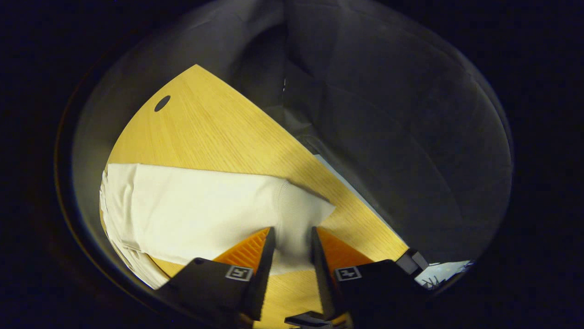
What's the camera depth reading for the worktop located at <214, 133>, in inches? The depth is 7 in.
How far is the spot at pixel <263, 117> from me, looking through this camera, in inches? 7 in from the camera.
I'd like to know which is nearer the camera: the spot at pixel <307, 182> or the spot at pixel <194, 156>. The spot at pixel <307, 182> is closer to the camera.
